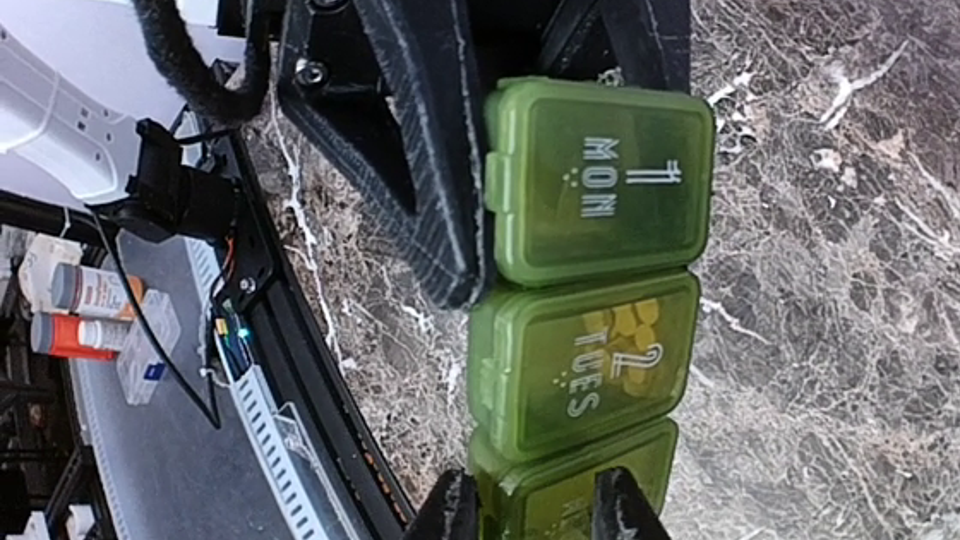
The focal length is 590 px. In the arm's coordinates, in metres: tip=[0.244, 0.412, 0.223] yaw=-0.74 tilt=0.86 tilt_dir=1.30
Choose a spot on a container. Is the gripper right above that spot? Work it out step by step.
Container: at (573, 364)
Going straight down, the gripper lands at: (534, 493)
Offset right in the picture: about 0.012 m
Offset up in the picture: about 0.023 m
Picture right, in the arm's axes = (cos(yaw), sin(yaw)) = (cos(-0.74), sin(-0.74)) = (0.738, -0.674)
Picture up, in the arm's axes = (-sin(yaw), cos(yaw)) = (0.674, 0.738)
Move = offset right * picture right + offset up * picture up = 0.012 * (0.738, -0.674) + 0.023 * (0.674, 0.738) = (0.024, 0.009) m
New position = tip + move = (0.244, 0.412) + (0.024, 0.009) = (0.268, 0.421) m
Length of the move = sqrt(0.024^2 + 0.009^2) = 0.026 m
Lined up (within 0.02 m)? 0.026 >= 0.02, so no
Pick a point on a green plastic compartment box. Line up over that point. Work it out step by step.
Green plastic compartment box: at (600, 168)
Going straight down, the gripper lands at: (534, 493)
Offset right in the picture: about 0.021 m
Offset up in the picture: about 0.050 m
Picture right, in the arm's axes = (cos(yaw), sin(yaw)) = (cos(-0.74), sin(-0.74)) = (0.738, -0.674)
Picture up, in the arm's axes = (-sin(yaw), cos(yaw)) = (0.674, 0.738)
Move = offset right * picture right + offset up * picture up = 0.021 * (0.738, -0.674) + 0.050 * (0.674, 0.738) = (0.049, 0.023) m
New position = tip + move = (0.244, 0.412) + (0.049, 0.023) = (0.293, 0.435) m
Length of the move = sqrt(0.049^2 + 0.023^2) = 0.054 m
Lined up before the move (within 0.02 m)? 0.054 >= 0.02, so no
